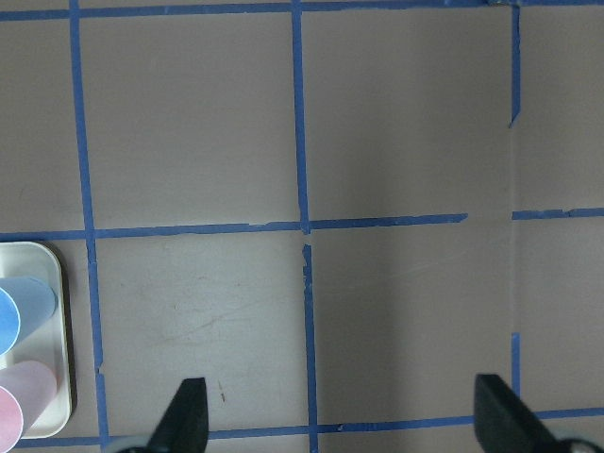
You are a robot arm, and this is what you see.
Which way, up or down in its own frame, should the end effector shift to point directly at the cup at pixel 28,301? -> down
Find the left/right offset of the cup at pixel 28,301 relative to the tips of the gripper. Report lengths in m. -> 0.290 to the left
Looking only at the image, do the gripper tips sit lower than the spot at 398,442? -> no
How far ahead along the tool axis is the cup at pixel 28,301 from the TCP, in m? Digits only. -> 0.270
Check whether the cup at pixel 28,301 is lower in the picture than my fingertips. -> no
